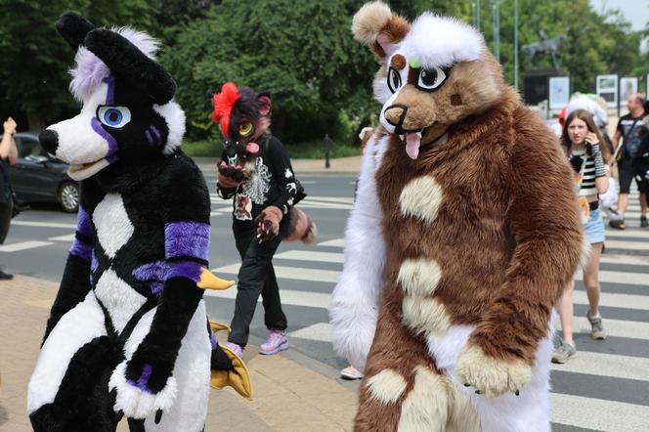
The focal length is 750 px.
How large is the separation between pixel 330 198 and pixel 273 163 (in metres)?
11.0

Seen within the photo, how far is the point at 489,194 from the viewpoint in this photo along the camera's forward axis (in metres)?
2.55

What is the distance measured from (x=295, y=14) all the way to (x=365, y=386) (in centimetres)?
2791

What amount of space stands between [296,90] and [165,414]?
86.0 feet

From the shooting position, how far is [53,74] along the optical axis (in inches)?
1120

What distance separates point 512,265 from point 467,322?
0.25 metres

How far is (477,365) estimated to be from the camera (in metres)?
2.30

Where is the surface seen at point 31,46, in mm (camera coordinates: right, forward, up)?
(-10131, 26062, 5869)

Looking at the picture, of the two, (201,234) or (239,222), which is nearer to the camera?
(201,234)

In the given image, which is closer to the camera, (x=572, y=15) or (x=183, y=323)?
(x=183, y=323)

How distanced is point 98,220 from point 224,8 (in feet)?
100

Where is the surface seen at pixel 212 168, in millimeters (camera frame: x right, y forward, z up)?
(-3950, 26578, 1673)

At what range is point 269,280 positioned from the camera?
5.79 metres

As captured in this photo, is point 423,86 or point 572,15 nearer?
point 423,86

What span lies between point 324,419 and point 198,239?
184 centimetres

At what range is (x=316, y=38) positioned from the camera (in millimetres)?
29172

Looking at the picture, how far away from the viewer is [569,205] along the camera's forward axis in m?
2.52

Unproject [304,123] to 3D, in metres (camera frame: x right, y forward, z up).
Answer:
(-0.91, 34.03, 4.17)

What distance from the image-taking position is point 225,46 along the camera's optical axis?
30047mm

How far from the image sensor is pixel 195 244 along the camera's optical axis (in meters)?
2.90

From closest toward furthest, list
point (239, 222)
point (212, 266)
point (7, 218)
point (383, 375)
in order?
1. point (383, 375)
2. point (239, 222)
3. point (7, 218)
4. point (212, 266)

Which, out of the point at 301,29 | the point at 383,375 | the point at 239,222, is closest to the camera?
the point at 383,375

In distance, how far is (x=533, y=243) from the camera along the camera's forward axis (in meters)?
2.45
